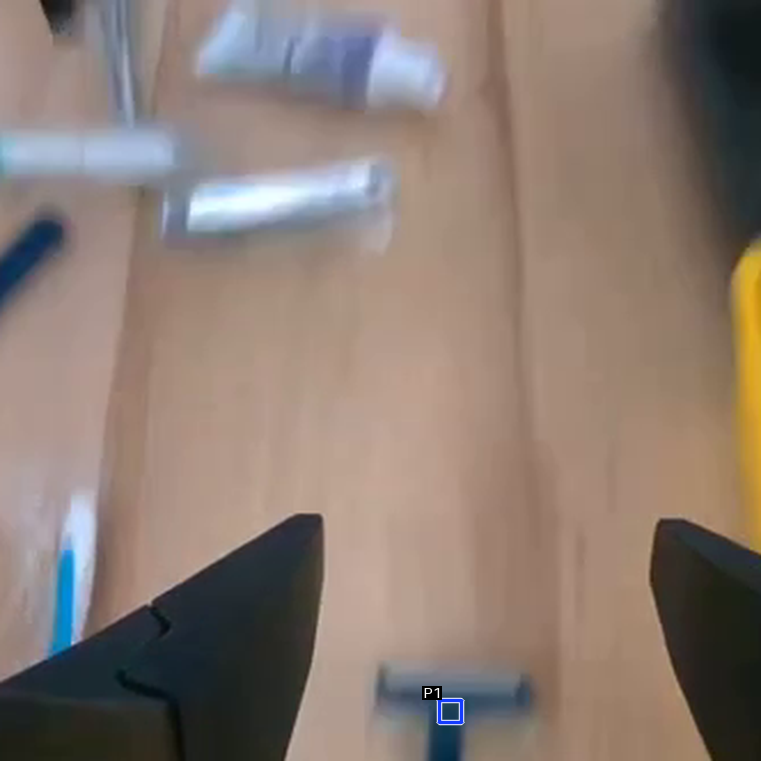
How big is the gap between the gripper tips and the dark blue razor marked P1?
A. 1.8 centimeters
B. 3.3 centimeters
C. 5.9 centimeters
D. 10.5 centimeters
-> D
